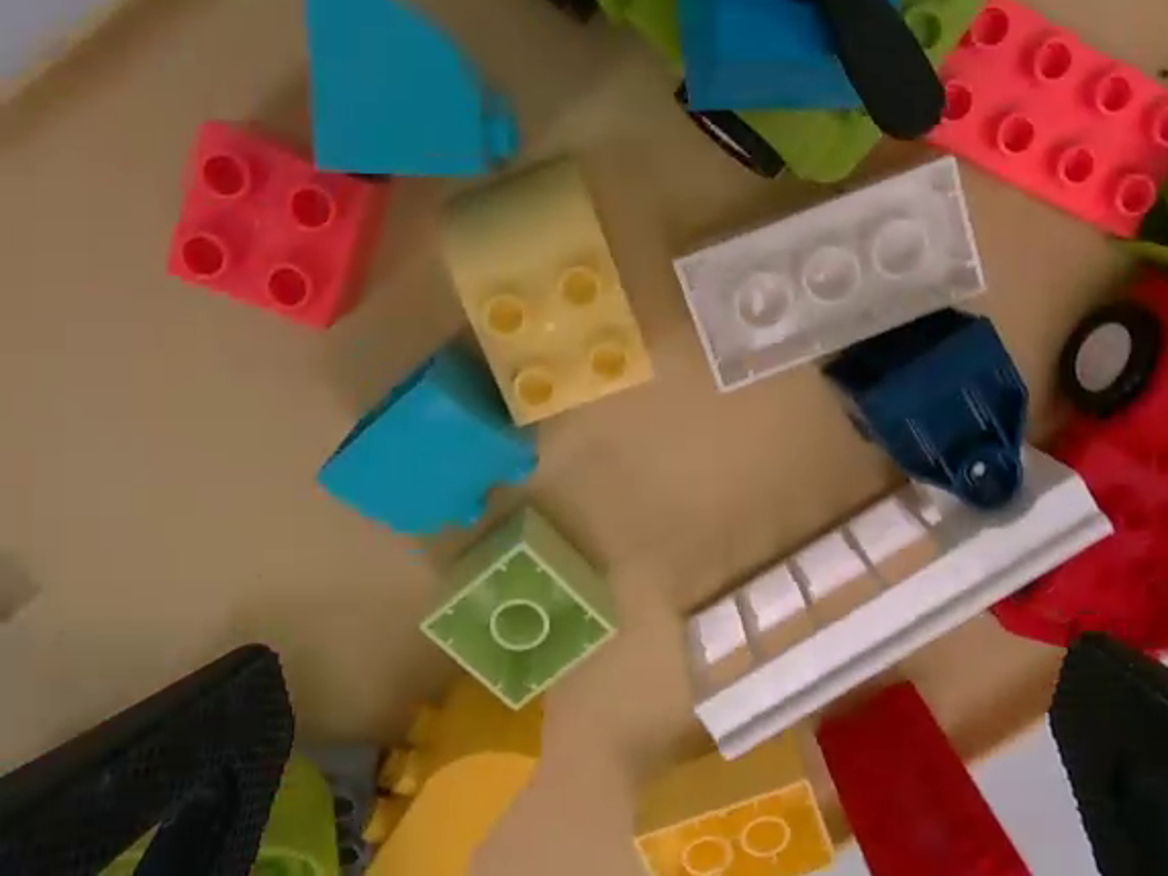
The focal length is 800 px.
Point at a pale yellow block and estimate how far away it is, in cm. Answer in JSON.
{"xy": [546, 284], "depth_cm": 16.8}
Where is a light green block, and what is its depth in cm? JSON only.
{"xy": [521, 609], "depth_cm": 18.9}
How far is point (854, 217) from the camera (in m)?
0.179
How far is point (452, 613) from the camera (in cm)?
18.6
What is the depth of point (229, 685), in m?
0.082
